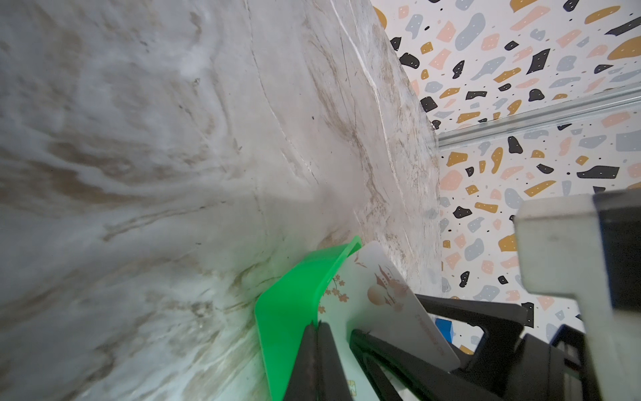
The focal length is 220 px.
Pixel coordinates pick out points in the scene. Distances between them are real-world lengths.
distance pixel (100,204) and pixel (164,262)
Roughly is fine. Write numbers in words. Thirty-three millimetres
distance pixel (210,146) and pixel (540,21)
Roughly is fine. Write numbers in words. Five hundred thirty-one millimetres
distance pixel (166,357) and pixel (99,123)
Roughly is fine. Write numbers in words. Ninety-eight millimetres
Estimate how far from the lens pixel (487,86) is. Roughly is fine. Write numbers in words. Four hundred eighty-four millimetres
camera to pixel (100,204) distance pls
Roughly is fine. Write numbers in words. Eighty-nine millimetres
